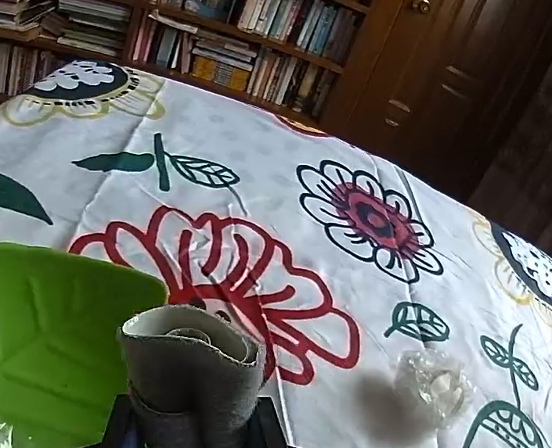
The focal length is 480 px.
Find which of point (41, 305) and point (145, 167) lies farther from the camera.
point (145, 167)
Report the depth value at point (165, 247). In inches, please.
roughly 11.7 inches
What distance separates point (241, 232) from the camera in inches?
roughly 13.4 inches
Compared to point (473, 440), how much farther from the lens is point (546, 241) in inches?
roughly 53.1 inches
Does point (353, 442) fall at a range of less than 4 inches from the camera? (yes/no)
no
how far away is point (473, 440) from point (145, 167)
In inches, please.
roughly 12.1 inches
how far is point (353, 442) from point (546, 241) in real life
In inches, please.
roughly 67.1 inches
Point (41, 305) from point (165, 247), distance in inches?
roughly 4.1 inches
